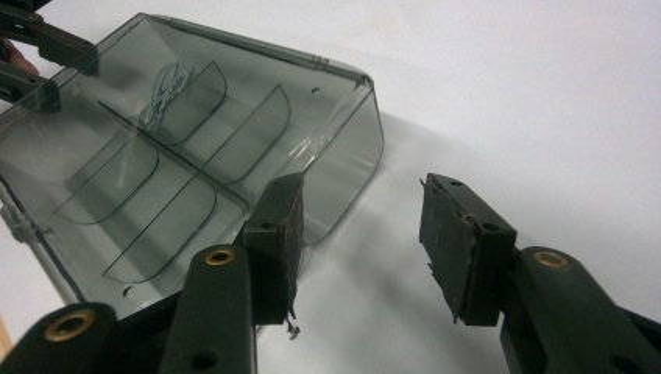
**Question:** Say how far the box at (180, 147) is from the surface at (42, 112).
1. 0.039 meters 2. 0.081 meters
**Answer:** 2

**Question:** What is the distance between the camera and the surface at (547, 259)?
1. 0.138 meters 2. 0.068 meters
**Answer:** 2

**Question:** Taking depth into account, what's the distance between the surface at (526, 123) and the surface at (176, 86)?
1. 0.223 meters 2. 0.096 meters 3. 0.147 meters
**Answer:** 1

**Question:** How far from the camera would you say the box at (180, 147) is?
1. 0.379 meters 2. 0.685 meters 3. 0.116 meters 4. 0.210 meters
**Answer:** 4

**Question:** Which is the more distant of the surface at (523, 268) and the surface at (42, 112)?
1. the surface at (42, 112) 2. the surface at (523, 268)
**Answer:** 1

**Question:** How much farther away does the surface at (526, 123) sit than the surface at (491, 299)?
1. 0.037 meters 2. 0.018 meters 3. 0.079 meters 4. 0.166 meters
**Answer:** 3

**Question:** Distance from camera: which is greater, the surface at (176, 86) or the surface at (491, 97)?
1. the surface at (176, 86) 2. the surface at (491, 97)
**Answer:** 1

